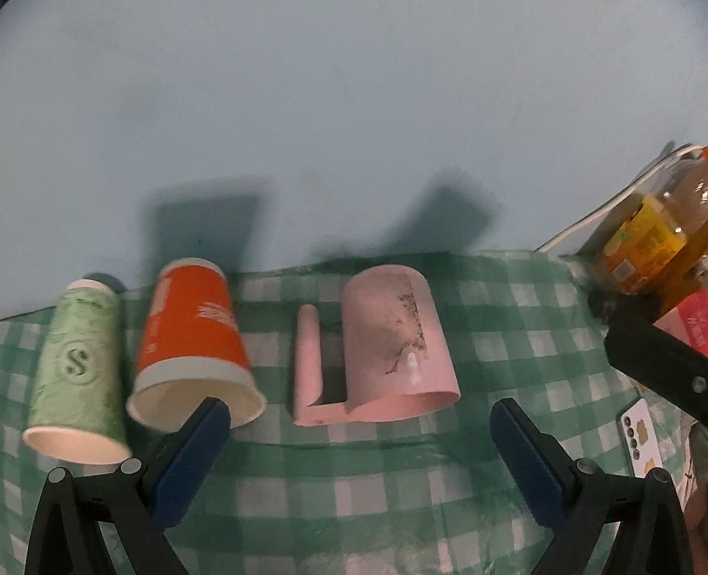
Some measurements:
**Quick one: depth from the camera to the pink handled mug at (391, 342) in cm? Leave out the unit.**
17.4

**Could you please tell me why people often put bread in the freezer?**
Freezing bread slows down spoilage so that it keeps for longer.

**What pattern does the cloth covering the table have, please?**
Green and white checks

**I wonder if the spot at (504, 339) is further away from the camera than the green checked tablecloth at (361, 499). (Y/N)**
Y

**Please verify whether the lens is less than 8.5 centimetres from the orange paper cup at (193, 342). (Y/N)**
N

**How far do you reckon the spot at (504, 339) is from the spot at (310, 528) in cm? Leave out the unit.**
23.2

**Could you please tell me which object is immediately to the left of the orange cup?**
The green paper cup

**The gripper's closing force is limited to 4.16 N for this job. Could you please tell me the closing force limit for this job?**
4.16 N

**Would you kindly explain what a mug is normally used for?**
It is normally used for drinking beverages such as tea or coffee.

